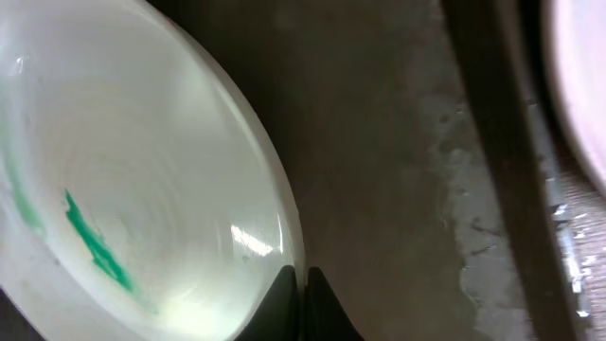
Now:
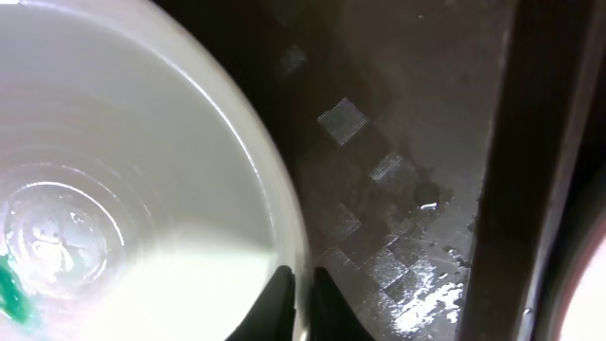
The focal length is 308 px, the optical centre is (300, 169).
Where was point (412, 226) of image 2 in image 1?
[391, 82]
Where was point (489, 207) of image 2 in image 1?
[456, 29]
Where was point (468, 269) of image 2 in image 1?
[466, 102]
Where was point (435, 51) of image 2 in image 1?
out of view
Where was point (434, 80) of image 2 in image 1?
out of view
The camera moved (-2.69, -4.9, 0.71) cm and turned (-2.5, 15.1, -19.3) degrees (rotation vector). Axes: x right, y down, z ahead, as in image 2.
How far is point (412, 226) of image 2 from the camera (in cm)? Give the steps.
In image 1: (391, 82)
Lens distortion: small
With the camera's turn undone = (391, 82) rotated by (2.5, -15.1, 19.3) degrees = (334, 93)
Shift in y = 93 − 226 = -133 px
Pixels from centre = 93 − 169 = -76 px
Depth = (focal length × move down − pixels from centre × move ahead) / shift = (308 × (-4.9) − (-76) × 0.71) / (-133) = (-1509.2 − (-53.96)) / (-133) = -1455.24 / (-133) = 10.9 cm
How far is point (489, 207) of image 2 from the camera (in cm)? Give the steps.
In image 1: (456, 29)
Lens distortion: small
With the camera's turn undone = (456, 29) rotated by (2.5, -15.1, 19.3) degrees = (402, 70)
Shift in y = 70 − 207 = -137 px
Pixels from centre = 70 − 169 = -99 px
Depth = (focal length × move down − pixels from centre × move ahead) / shift = (308 × (-4.9) − (-99) × 0.71) / (-137) = (-1509.2 − (-70.29)) / (-137) = -1438.91 / (-137) = 10.5 cm
